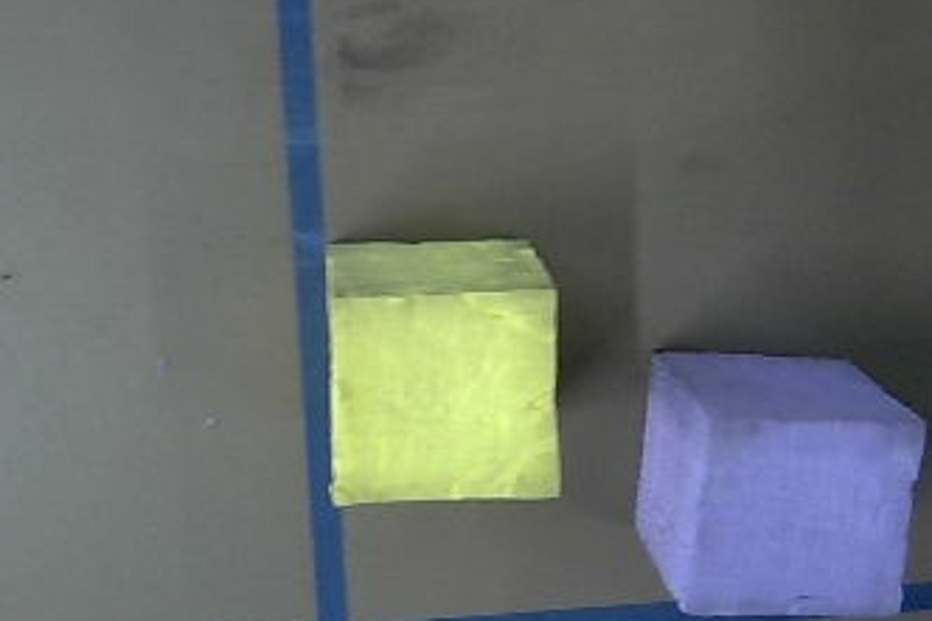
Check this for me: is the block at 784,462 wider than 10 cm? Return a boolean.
false
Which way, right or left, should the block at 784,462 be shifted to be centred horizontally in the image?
left
